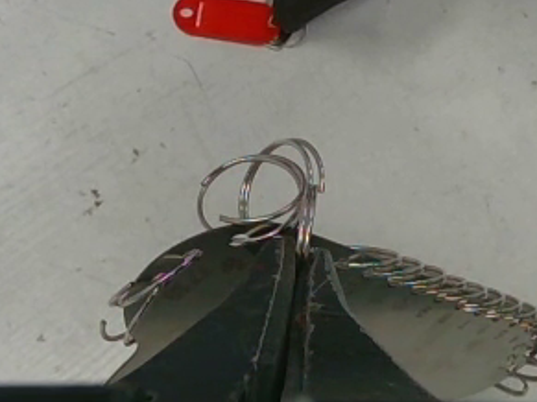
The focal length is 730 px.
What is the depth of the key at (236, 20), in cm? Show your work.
Physical size ≈ 4.9 cm
Endpoints: (172, 11), (278, 26)
Apparent size = √((278 - 172)² + (26 - 11)²) = 107 px
Depth = focal length · physical size / apparent size = 730 · 4.9 / 107 = 33.4 cm
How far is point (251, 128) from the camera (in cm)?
31.5
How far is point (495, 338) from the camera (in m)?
0.189
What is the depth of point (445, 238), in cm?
31.3
